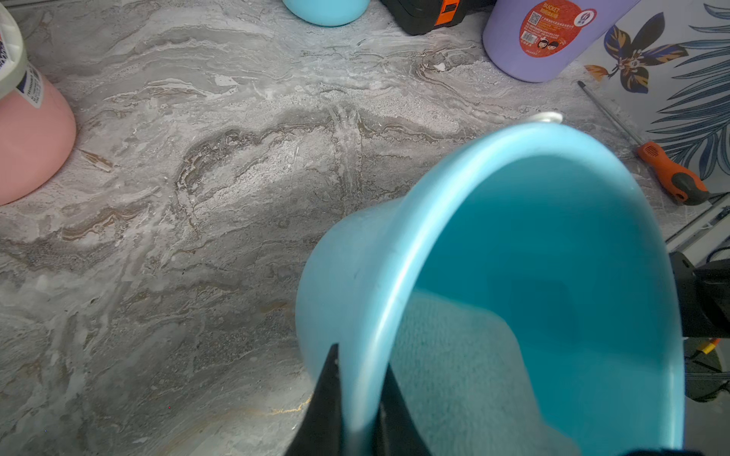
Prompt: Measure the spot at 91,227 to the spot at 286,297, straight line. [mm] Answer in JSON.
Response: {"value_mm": 217}

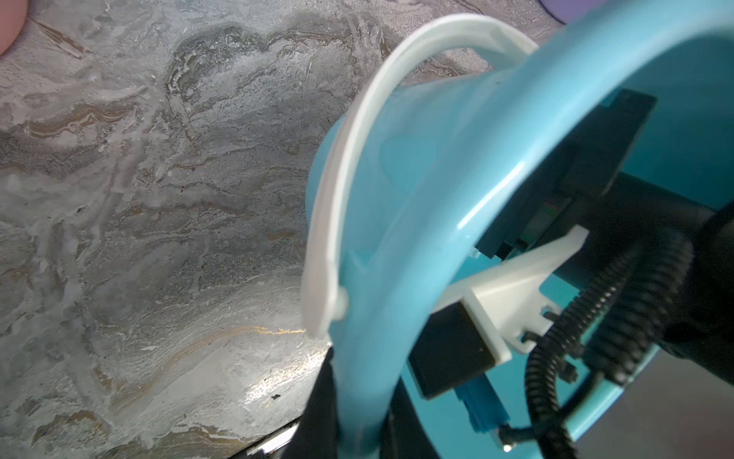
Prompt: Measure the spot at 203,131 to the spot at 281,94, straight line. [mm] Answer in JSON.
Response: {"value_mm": 83}

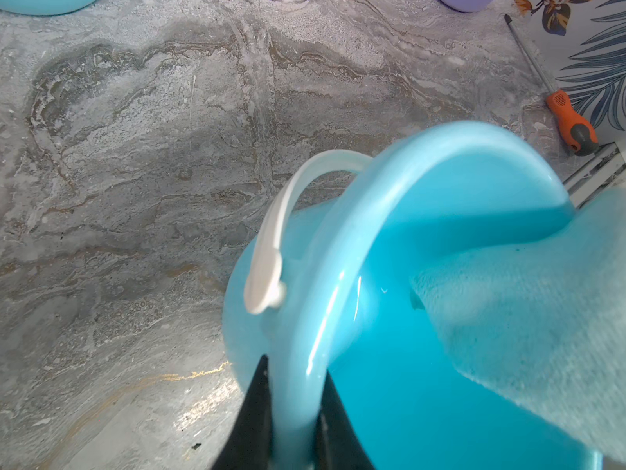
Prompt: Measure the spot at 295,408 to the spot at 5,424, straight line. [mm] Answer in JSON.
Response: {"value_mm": 274}

